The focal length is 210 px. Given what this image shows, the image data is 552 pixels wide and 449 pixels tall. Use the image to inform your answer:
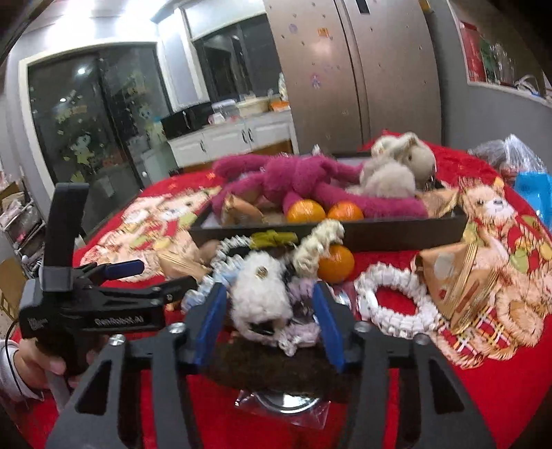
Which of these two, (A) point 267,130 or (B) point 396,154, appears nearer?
(B) point 396,154

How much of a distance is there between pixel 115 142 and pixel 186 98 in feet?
3.126

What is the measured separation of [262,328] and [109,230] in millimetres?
483

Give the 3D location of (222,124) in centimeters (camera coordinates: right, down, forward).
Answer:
(-41.5, -91.3, 163.0)

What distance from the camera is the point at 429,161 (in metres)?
0.202

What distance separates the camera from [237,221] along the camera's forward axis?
0.773 ft

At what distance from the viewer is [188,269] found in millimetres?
197

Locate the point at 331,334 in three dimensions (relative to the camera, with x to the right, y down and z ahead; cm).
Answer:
(2.5, 4.3, 7.9)

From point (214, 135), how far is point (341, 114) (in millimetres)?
1157

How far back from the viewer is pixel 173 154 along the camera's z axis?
2.095 m

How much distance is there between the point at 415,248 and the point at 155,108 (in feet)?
8.165

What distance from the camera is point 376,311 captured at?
0.134m

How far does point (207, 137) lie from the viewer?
5.675 ft

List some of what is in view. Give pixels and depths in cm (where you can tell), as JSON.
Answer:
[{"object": "metal disc", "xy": [286, 406], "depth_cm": 10.1}, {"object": "white fluffy scrunchie", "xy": [262, 293], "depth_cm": 9.8}, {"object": "beige plush", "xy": [396, 166], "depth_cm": 19.3}, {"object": "white lace scrunchie", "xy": [393, 307]}, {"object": "dark brown scrunchie", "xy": [269, 366], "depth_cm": 9.8}, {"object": "loose orange", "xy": [336, 264], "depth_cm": 16.5}]

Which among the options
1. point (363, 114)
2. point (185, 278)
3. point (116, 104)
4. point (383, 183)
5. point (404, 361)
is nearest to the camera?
point (404, 361)

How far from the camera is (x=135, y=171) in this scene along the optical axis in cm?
162.6

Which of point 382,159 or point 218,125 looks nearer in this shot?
point 382,159

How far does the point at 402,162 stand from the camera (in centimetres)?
22.6
